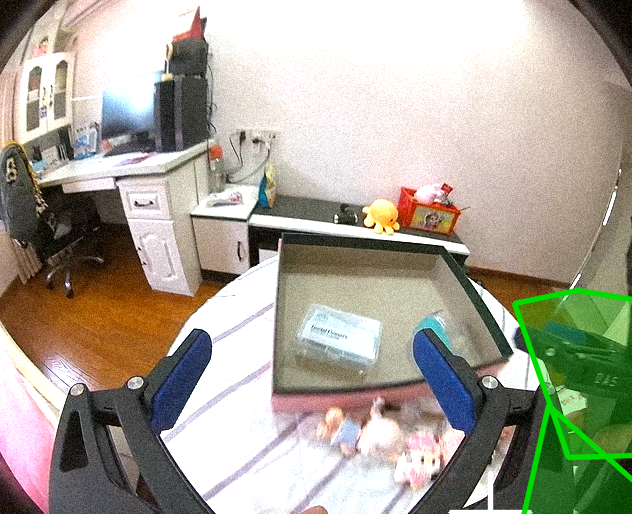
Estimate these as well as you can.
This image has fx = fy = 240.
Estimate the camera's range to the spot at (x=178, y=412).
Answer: 67 mm.
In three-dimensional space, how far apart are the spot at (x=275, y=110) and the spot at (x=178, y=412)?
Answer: 1371 mm.
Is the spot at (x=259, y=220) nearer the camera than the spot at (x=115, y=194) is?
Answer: Yes.
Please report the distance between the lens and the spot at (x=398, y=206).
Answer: 1382 mm.
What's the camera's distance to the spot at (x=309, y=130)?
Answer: 1187 mm.
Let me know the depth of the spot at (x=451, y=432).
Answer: 181 mm.
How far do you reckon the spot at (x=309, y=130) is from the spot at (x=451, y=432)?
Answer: 1353 mm.
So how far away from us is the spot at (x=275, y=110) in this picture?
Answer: 1125 mm.
